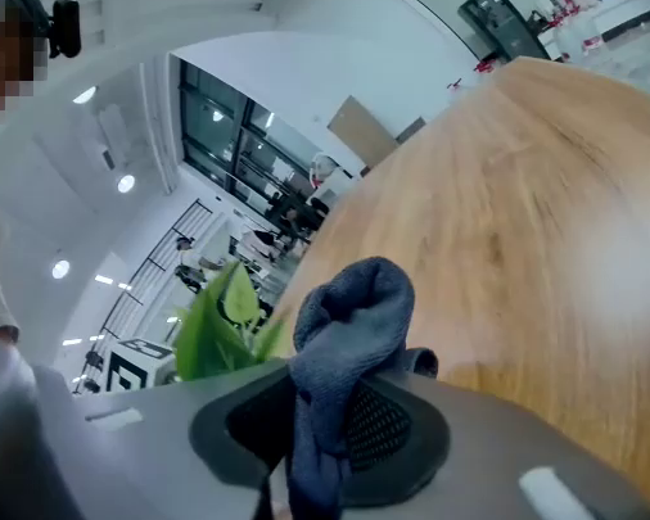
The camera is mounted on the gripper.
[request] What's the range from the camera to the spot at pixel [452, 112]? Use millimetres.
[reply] Looks like 420 mm.
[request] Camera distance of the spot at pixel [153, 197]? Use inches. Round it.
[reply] I'd say 212 in.
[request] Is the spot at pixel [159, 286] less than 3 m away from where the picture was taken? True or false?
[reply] false
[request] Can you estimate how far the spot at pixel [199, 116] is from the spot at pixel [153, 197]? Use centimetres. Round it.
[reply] 365 cm
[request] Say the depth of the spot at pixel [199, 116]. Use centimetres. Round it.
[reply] That's 372 cm.
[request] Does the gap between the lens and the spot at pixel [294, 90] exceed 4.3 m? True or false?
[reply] false
